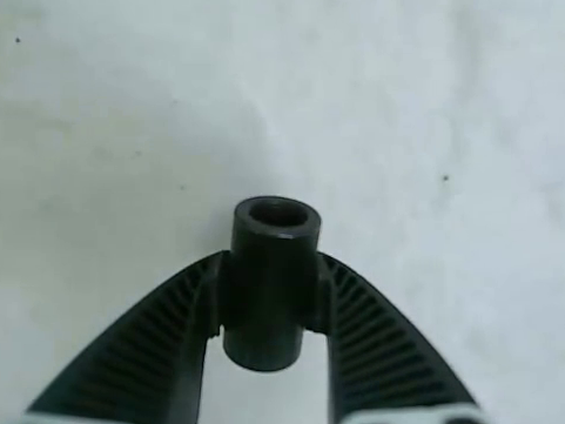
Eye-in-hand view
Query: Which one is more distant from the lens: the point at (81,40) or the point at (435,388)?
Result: point at (81,40)
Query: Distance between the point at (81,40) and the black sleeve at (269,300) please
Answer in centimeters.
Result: 7.4
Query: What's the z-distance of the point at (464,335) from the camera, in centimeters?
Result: 15.2
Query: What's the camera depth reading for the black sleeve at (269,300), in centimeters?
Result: 11.7
